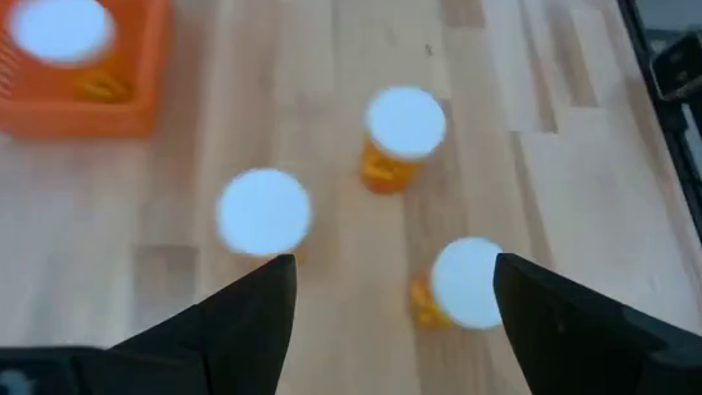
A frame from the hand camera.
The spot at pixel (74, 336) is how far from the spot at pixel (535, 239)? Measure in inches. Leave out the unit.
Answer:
11.5
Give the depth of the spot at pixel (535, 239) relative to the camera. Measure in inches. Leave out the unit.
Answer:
11.3
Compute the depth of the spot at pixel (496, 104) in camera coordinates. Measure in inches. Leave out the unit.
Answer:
12.8
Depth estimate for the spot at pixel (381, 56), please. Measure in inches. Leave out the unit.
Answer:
12.9
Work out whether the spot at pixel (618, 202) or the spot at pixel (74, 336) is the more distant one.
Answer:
spot at pixel (618, 202)
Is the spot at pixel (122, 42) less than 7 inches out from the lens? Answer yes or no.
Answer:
no
